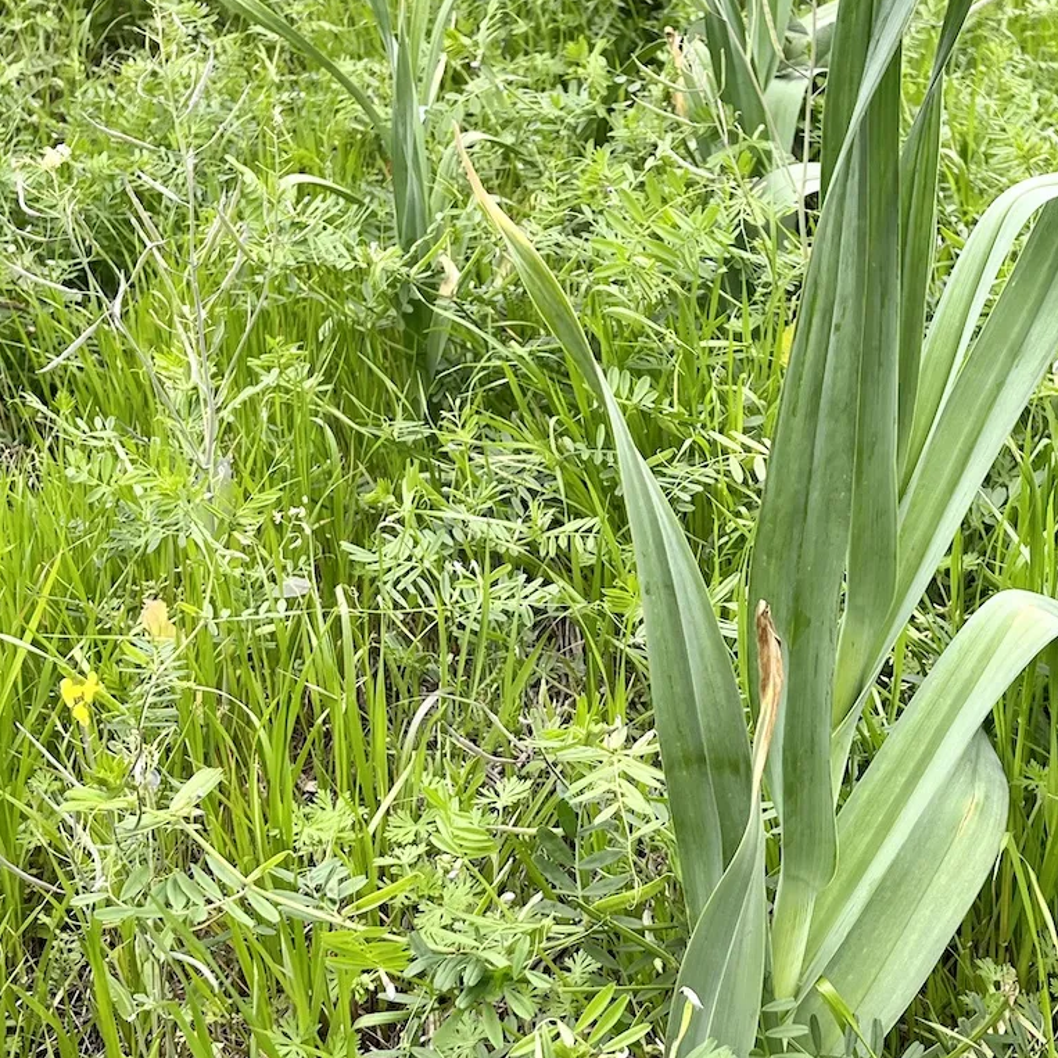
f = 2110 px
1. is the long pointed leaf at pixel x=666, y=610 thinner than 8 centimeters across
yes
